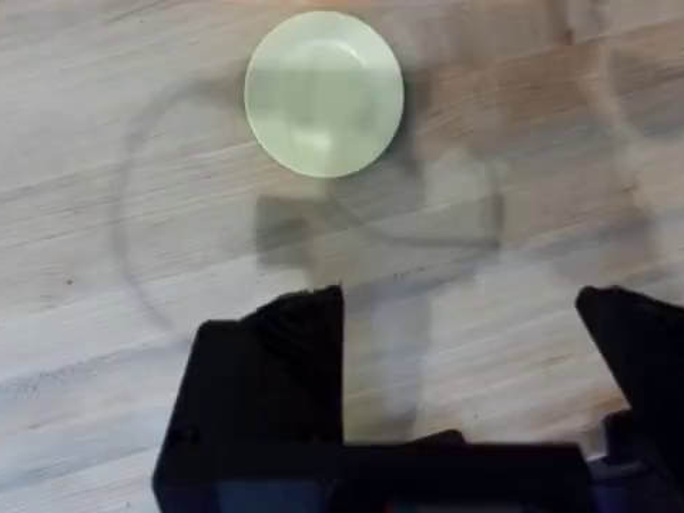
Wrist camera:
Give me the range from the camera to the whole plate at pixel <322, 94>. Report lengths in cm. Leave out the unit.
=> 37.9
Give me the range from the camera to the surface at <188, 230>. Report lengths in cm. Leave out the unit.
=> 39.6
Give me the range from the camera to the surface at <466, 304>. Report lengths in cm. Leave out the unit.
=> 42.9
Give me the range from the camera to the surface at <197, 305>. Report lengths in cm. Leave out the unit.
=> 40.9
